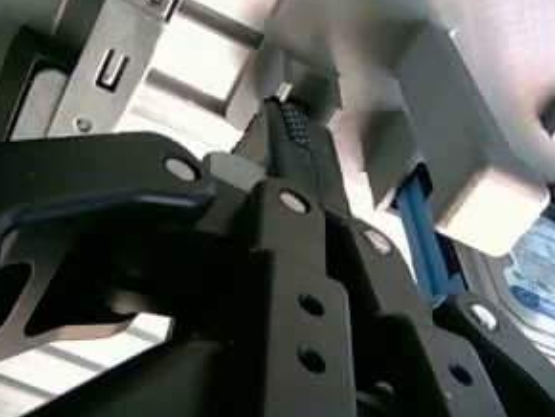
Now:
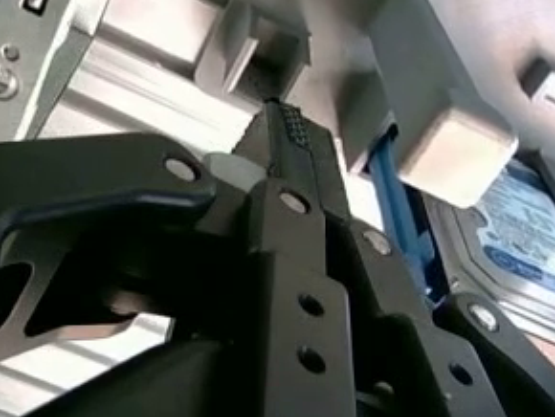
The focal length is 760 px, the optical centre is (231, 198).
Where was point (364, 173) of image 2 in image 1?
[392, 208]
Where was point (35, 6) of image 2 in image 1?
[107, 83]
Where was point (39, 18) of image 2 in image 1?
[111, 94]
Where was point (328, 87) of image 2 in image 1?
[355, 123]
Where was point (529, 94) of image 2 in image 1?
[549, 132]
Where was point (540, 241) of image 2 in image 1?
out of view
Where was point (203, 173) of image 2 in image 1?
on the gripper
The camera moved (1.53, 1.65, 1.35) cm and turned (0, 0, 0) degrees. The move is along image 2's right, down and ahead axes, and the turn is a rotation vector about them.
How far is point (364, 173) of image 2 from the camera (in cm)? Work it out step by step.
Match in image 1: (392, 208)
Lens distortion: small
With the camera's turn undone = (392, 208) rotated by (0, 0, 0) degrees = (392, 208)
Parallax in y = 208 - 173 = 35 px
Pixels from centre = 208 - 198 = 10 px
Depth = (focal length * move down - pixels from centre * move ahead) / parallax = (760 * 1.65 - 10 * 1.35) / 35 = (1254 - 13.5) / 35 = 1240.5 / 35 = 35.4 cm
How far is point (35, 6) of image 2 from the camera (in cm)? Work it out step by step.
Match in image 1: (107, 83)
Lens distortion: small
With the camera's turn undone = (107, 83) rotated by (0, 0, 0) degrees = (107, 83)
Parallax in y = 83 - 6 = 77 px
Pixels from centre = 83 - 198 = -115 px
Depth = (focal length * move down - pixels from centre * move ahead) / parallax = (760 * 1.65 - (-115) * 1.35) / 77 = (1254 - (-155.25)) / 77 = 1409.25 / 77 = 18.3 cm
